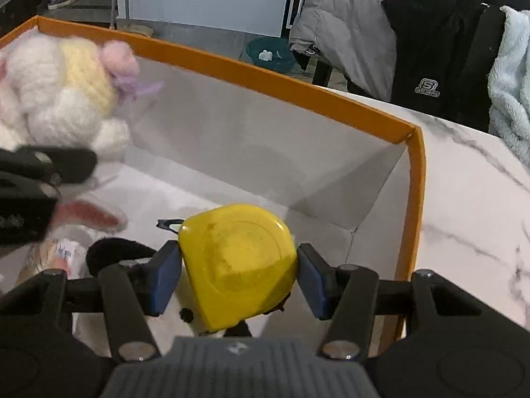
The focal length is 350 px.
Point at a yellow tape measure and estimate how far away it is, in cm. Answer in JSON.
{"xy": [239, 264], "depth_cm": 12.1}
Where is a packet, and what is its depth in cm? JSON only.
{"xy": [61, 259], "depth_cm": 19.5}
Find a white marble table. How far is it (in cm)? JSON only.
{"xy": [478, 208], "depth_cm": 28.3}
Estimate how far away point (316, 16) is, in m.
0.665
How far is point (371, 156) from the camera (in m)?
0.196
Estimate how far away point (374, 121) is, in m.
0.179
